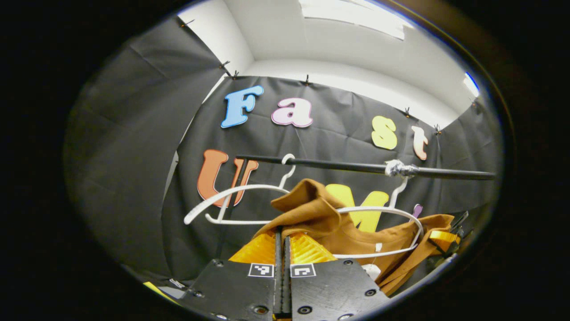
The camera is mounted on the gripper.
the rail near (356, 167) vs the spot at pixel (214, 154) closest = the rail near (356, 167)
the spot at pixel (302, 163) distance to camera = 287 mm
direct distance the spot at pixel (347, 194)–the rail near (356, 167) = 383 mm
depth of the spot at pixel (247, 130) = 695 mm
